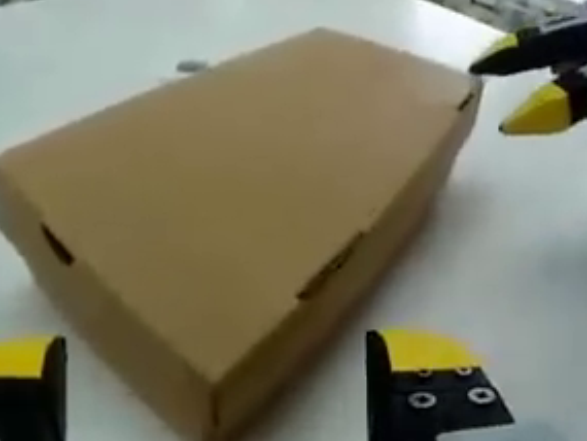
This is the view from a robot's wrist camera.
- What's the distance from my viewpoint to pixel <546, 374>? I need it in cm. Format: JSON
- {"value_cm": 21.7}
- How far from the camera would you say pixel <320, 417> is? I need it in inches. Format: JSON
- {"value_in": 7.7}
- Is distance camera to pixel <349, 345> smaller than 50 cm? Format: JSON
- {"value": true}
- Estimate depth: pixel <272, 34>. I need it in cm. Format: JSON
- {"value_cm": 61.7}
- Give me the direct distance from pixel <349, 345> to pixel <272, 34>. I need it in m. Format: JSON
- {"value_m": 0.523}
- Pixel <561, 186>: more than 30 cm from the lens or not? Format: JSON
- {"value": true}
